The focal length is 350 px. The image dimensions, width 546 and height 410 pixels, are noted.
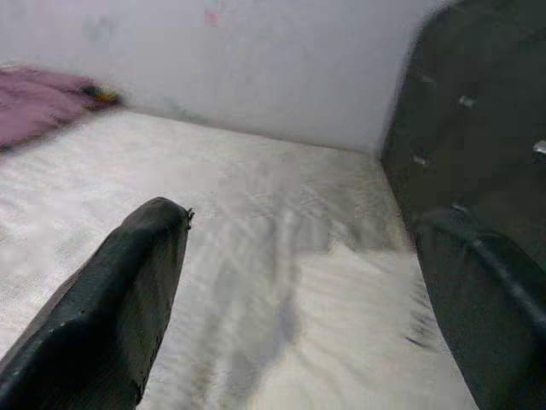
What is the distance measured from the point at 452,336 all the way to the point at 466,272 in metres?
0.019

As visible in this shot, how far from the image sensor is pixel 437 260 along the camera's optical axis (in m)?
0.091

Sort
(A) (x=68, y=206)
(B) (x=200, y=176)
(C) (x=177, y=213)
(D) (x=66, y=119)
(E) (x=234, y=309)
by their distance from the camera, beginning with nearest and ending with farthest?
(C) (x=177, y=213) < (E) (x=234, y=309) < (A) (x=68, y=206) < (B) (x=200, y=176) < (D) (x=66, y=119)

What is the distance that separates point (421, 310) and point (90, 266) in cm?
45.8

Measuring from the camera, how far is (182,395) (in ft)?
1.564

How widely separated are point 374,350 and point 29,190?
848mm

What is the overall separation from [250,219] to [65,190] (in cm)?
46.0

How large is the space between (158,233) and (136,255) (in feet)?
0.035

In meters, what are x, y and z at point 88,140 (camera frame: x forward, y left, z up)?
(1.120, 0.596, 0.200)

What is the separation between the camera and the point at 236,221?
2.778 ft

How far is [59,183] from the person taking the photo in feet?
2.881

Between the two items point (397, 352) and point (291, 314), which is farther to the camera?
point (291, 314)

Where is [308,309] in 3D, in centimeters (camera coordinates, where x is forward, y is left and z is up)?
(47.1, -4.8, -14.5)

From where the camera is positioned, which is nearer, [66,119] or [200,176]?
[200,176]

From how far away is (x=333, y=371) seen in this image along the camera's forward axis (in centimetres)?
37.1

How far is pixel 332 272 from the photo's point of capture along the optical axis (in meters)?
0.543

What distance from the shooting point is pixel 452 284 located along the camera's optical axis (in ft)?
0.274

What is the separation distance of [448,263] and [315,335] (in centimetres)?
36.8

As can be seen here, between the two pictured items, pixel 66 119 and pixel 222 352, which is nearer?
pixel 222 352

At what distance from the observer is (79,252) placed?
2.229 feet

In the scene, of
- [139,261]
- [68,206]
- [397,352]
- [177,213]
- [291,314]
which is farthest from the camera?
[68,206]

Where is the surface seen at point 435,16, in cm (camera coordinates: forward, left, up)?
(101.7, -47.8, 54.6)

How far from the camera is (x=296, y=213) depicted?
3.007 feet
